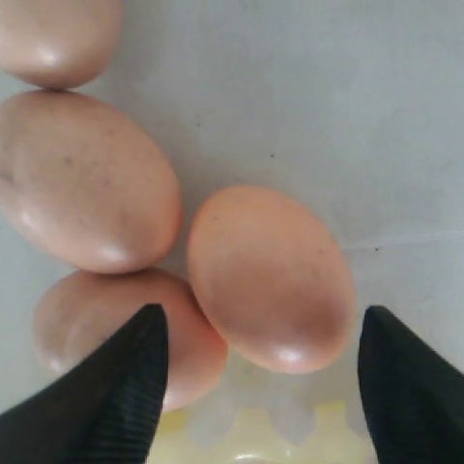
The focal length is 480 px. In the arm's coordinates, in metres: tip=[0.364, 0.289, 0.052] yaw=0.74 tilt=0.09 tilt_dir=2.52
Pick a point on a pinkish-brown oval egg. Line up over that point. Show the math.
Pinkish-brown oval egg: pixel (87, 306)
Where the gripper would land: (267, 331)
Error right in the image ≈ -0.049 m
Error up in the image ≈ 0.003 m
Image right, in the arm's axes = (cos(yaw), sin(yaw)) = (cos(0.74), sin(0.74)) = (0.738, 0.674)
Image up, in the arm's axes = (-sin(yaw), cos(yaw)) = (-0.674, 0.738)
Move = error right × image right + error up × image up = -0.049 × (0.738, 0.674) + 0.003 × (-0.674, 0.738) = (-0.038, -0.031) m
New position = tip + move = (0.364, 0.289) + (-0.038, -0.031) = (0.326, 0.258) m
Length of the move = √((-0.038)² + (-0.031)²) = 0.049 m
Lined up before the move (within 0.02 m)? 0.049 ≥ 0.02, so no
